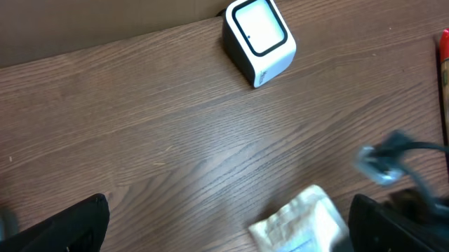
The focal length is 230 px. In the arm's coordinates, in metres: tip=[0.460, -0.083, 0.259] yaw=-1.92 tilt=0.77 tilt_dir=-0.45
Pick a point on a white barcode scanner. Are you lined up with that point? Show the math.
White barcode scanner: pixel (259, 43)
Where the gripper would land, going straight down: (207, 201)
Gap right in the picture: about 0.071 m
Gap up in the picture: about 0.234 m
Picture right, in the arm's axes = (cos(yaw), sin(yaw)) = (cos(-1.92), sin(-1.92)) = (-0.342, -0.940)
Picture up, in the arm's axes = (-sin(yaw), cos(yaw)) = (0.940, -0.342)
Move = gap right * picture right + gap up * picture up = 0.071 * (-0.342, -0.940) + 0.234 * (0.940, -0.342) = (0.196, -0.147) m
New position = tip + move = (0.460, -0.083) + (0.196, -0.147) = (0.656, -0.230) m
Distance to move = sqrt(0.196^2 + (-0.147)^2) = 0.245 m
Lined up (within 0.02 m)? 0.245 >= 0.02, so no
